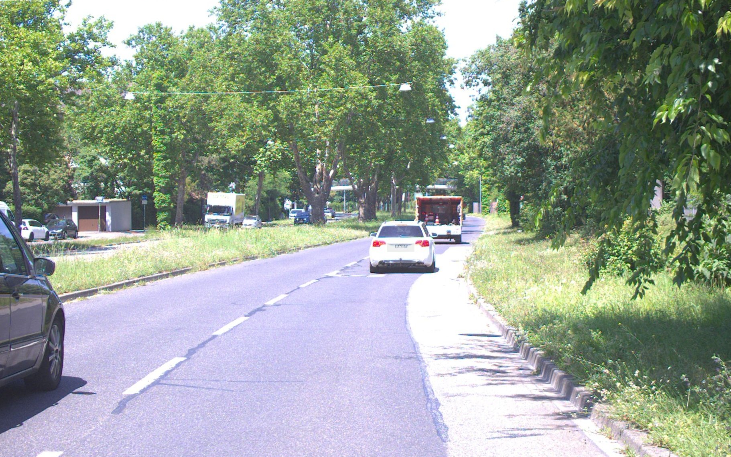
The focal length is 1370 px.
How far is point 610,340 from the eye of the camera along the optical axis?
543 inches

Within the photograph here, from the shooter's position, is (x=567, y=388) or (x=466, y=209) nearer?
(x=567, y=388)

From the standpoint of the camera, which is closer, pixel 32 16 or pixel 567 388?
pixel 567 388

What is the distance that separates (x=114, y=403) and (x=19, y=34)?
184ft

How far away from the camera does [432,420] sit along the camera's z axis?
1075 cm

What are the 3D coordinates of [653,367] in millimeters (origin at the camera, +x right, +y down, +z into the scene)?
(2386, 1144, 11416)

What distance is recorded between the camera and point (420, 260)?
36.1m

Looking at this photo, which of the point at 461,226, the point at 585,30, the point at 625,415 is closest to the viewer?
the point at 625,415

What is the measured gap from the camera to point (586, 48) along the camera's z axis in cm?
1181

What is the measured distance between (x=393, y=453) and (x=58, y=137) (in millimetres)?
61859

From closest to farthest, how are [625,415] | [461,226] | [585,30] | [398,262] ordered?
[625,415] < [585,30] < [398,262] < [461,226]

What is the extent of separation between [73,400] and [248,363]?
3291mm

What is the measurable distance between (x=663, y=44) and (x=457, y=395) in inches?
161

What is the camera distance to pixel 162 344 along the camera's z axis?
16652 millimetres

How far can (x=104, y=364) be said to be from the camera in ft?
46.9

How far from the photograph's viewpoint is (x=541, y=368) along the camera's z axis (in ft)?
46.8

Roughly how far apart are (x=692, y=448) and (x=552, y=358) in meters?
5.59

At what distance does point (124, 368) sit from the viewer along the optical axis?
545 inches

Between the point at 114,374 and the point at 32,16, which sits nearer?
the point at 114,374

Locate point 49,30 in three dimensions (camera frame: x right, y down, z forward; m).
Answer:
(-14.48, -9.01, 62.79)

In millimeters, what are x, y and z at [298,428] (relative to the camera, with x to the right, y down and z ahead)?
(-483, 1432, 9905)

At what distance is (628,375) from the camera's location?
11.6 meters

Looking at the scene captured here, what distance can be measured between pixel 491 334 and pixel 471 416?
7.79 meters
